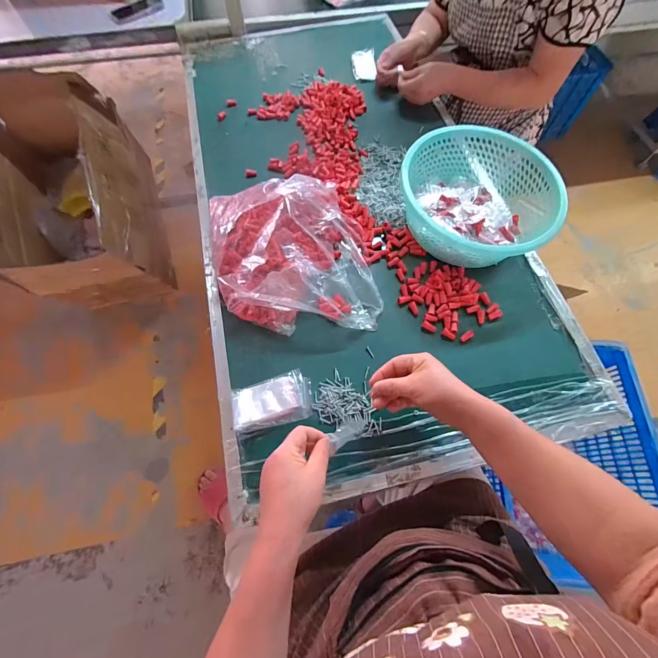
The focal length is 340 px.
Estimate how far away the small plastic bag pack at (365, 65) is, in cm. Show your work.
Edge pixels: (364, 49), (364, 81)
Real size ~ 8.2 cm
Size in the image = 81 - 49 = 32 px
Distance from the camera = focal length * real size / size in the image = 340 * 8.2 / 32 = 87.1 cm
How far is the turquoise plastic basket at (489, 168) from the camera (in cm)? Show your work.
Edge pixels: (403, 199), (568, 199)
Real size ~ 30.1 cm
Size in the image = 568 - 403 = 165 px
Distance from the camera = focal length * real size / size in the image = 340 * 30.1 / 165 = 62.0 cm
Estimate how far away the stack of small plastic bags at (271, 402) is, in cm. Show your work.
Edge pixels: (232, 412), (311, 392)
Real size ~ 12.5 cm
Size in the image = sqrt((311 - 232)**2 + (412 - 392)**2) = 81 px
Distance from the camera = focal length * real size / size in the image = 340 * 12.5 / 81 = 52.5 cm
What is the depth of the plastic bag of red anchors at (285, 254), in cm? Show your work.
Edge pixels: (216, 276), (373, 277)
Real size ~ 27.4 cm
Size in the image = sqrt((373 - 216)**2 + (277 - 276)**2) = 157 px
Distance from the camera = focal length * real size / size in the image = 340 * 27.4 / 157 = 59.3 cm
